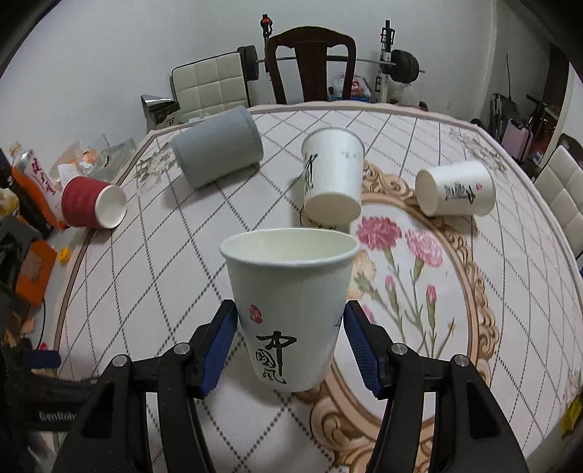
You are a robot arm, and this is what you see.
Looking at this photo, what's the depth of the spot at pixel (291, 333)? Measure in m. 0.092 m
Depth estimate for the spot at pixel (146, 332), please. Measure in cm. 18.4 cm
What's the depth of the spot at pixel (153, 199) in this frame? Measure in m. 0.301 m
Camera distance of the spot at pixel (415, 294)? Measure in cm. 18.5 cm
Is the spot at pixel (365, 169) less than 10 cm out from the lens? no
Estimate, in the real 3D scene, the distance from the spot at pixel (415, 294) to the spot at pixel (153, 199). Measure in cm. 37.4 cm
